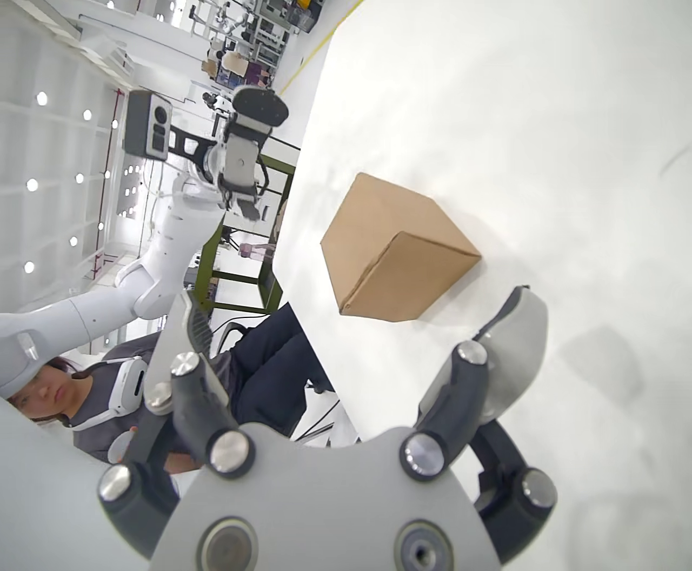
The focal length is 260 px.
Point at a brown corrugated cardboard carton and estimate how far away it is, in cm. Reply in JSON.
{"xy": [392, 250], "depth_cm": 16.2}
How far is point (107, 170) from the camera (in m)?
5.30
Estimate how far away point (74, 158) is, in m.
4.57
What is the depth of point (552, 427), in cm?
13.2
